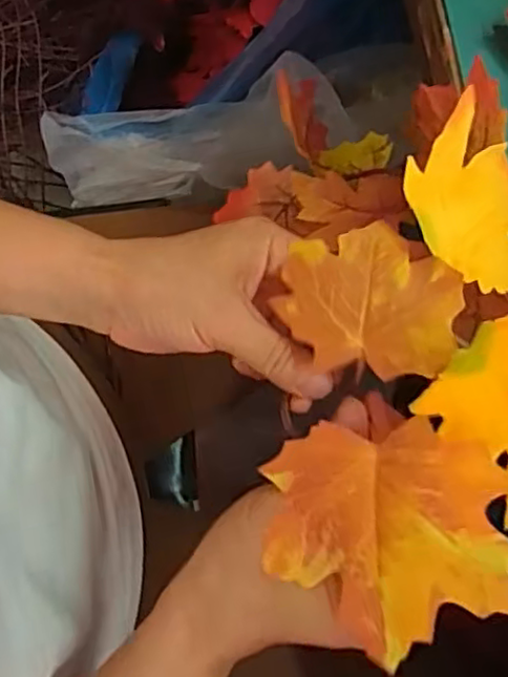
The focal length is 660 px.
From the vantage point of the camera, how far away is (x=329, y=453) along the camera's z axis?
0.958 feet

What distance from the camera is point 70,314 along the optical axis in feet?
1.05

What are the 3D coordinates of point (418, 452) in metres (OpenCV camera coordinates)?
(0.059, 0.038, 0.275)

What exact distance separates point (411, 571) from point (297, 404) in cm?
7.8

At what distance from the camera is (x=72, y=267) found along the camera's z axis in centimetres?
29.6

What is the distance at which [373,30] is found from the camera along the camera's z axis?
2.673 feet

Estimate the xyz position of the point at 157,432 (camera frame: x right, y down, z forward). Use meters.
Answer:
(-0.083, 0.070, 0.572)

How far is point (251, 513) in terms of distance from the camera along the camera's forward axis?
0.987ft

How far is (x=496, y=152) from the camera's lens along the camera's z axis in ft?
1.04

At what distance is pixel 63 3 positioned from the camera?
2.936 ft

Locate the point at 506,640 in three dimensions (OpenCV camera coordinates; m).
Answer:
(0.270, 0.316, 0.880)

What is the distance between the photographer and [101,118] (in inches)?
27.33

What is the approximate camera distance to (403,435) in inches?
10.99
